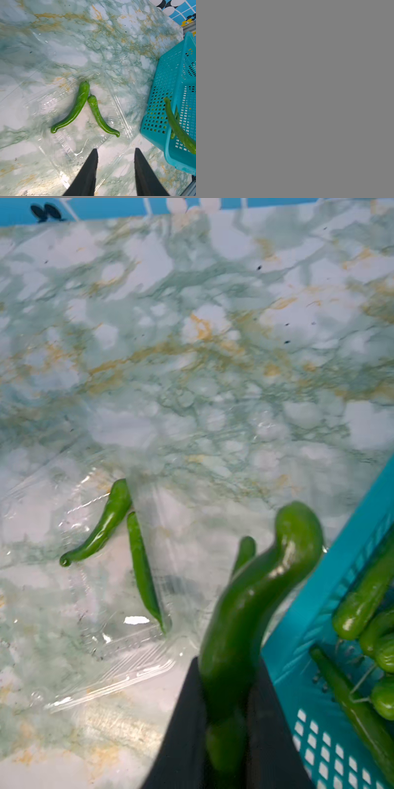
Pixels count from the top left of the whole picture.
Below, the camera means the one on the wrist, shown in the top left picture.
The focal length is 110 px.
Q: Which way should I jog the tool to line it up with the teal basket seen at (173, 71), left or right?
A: Right, I think.
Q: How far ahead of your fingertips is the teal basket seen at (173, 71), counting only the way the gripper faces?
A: Around 9.4 in to go.
